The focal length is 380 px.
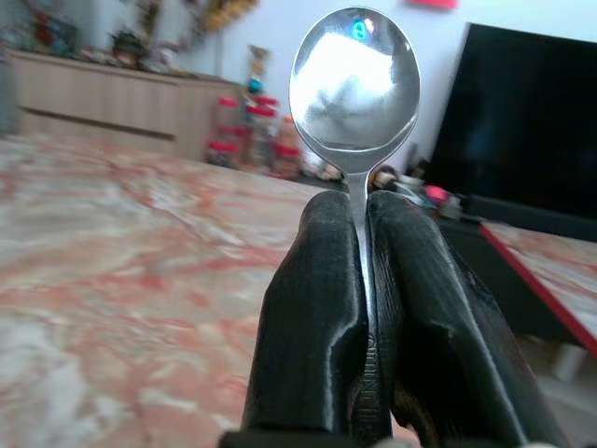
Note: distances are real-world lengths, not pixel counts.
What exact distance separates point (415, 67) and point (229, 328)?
11.08 inches

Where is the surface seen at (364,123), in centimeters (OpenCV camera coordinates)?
(2.1, -3.0, 11.5)

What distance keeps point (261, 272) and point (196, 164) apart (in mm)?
624

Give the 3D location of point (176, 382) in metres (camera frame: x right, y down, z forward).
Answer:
(-0.086, 0.114, 0.263)

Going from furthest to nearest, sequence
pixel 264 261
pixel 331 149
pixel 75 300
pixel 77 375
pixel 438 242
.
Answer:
pixel 264 261, pixel 75 300, pixel 77 375, pixel 331 149, pixel 438 242

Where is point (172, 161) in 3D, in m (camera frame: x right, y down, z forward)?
(-0.334, -0.156, 0.992)

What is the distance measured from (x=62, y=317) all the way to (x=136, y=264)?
0.384 ft

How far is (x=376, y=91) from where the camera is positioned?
4.57 inches

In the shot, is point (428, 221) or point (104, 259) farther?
point (104, 259)

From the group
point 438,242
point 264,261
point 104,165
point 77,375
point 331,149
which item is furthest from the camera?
point 104,165

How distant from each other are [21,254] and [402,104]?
0.447 metres

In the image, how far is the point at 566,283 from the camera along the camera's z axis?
2.031 feet

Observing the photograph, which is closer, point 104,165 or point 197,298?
point 197,298

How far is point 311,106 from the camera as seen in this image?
11.7cm

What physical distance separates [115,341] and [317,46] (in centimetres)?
27.7

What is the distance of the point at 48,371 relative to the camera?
0.830 feet

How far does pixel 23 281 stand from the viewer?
1.169ft

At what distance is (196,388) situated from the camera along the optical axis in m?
0.261

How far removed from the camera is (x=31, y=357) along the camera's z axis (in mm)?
262

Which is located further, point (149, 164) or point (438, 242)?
point (149, 164)

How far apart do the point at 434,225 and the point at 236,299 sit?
33.0 centimetres

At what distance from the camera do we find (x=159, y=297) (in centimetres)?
36.7

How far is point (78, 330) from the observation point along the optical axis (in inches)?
11.80
